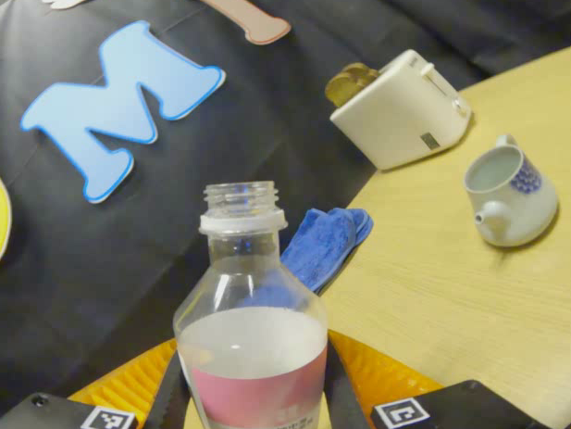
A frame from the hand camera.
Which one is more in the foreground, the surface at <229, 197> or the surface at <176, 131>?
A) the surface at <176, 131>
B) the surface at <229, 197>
B
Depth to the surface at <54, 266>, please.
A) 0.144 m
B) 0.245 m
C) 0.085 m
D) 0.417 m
D
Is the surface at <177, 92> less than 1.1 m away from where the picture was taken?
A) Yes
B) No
A
